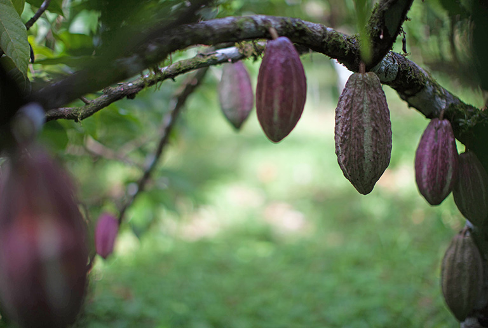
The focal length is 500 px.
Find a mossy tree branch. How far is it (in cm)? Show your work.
Location: (300, 34)
Edge pixels: (33, 95), (485, 117)
Size in the image = √((485 - 33)² + (117 - 95)²) = 453 px
Actual size ≈ 69.9 cm
Distance from the camera = focal length · actual size / size in the image = 500 · 69.9 / 453 = 77.2 cm
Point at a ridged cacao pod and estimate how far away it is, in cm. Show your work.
Location: (363, 132)
Edge pixels: (363, 73), (364, 194)
Size in the image = √((364 - 363)² + (194 - 73)²) = 121 px
Actual size ≈ 17.7 cm
Distance from the camera = focal length · actual size / size in the image = 500 · 17.7 / 121 = 73.1 cm
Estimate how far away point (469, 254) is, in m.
1.015
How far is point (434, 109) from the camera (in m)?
0.954
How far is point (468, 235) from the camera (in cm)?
103.7
